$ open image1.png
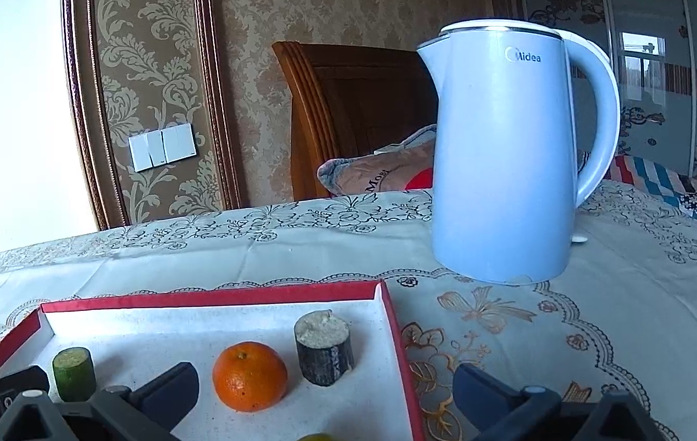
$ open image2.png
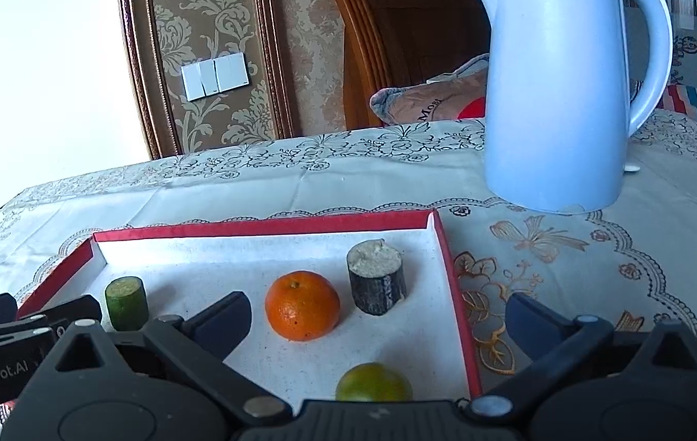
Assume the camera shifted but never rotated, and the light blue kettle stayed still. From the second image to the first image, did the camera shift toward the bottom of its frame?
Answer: No
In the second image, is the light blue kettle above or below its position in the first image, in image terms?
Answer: Above
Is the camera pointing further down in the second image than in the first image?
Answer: Yes
